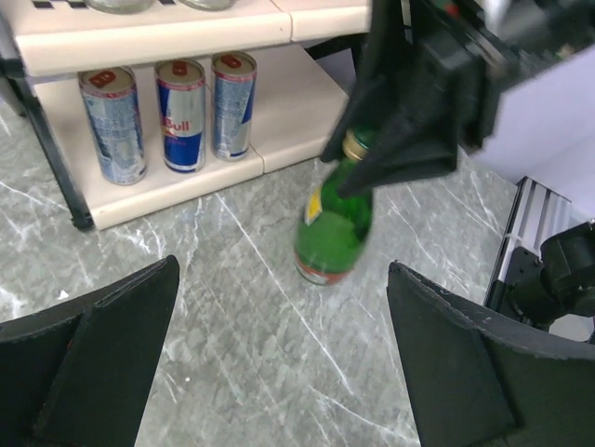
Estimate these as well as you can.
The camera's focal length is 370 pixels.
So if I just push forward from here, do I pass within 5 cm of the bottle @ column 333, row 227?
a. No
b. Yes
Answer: a
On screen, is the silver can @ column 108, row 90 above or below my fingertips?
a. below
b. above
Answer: b
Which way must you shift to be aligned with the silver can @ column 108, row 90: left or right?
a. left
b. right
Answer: a
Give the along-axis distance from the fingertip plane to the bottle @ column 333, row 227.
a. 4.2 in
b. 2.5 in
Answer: a
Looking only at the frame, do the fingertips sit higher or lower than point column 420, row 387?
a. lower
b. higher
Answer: b
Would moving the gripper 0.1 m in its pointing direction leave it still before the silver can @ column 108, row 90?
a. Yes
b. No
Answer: a
